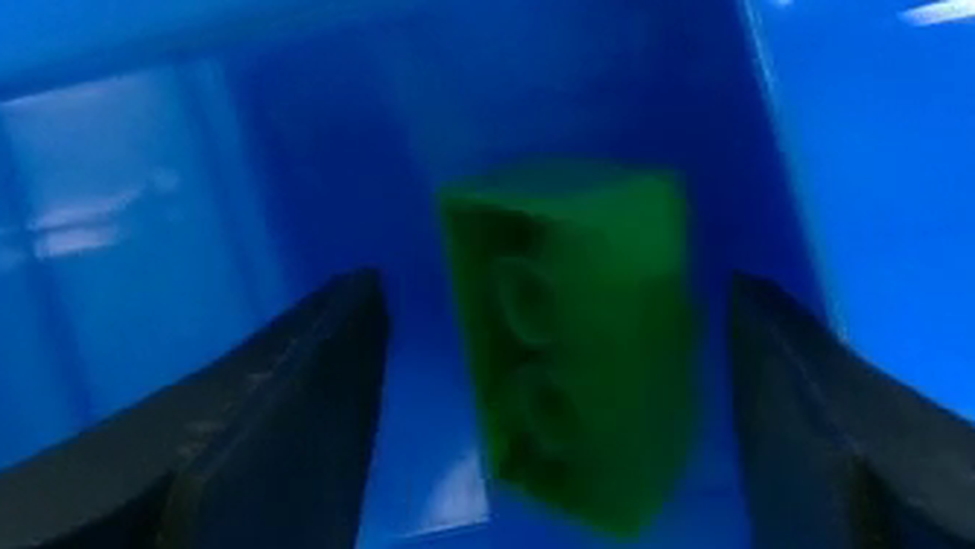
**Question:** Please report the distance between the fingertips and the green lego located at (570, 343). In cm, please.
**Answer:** Roughly 1.3 cm.

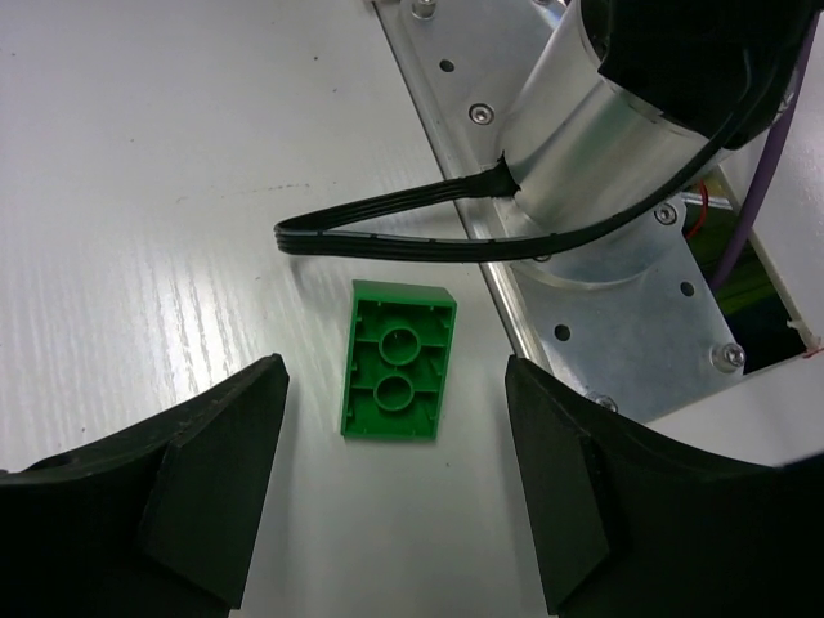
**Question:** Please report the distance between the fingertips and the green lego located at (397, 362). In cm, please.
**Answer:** Roughly 1.0 cm.

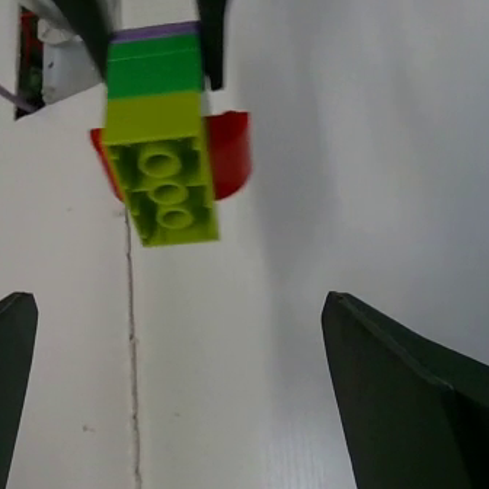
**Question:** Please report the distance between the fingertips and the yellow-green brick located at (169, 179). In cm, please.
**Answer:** Roughly 6.1 cm.

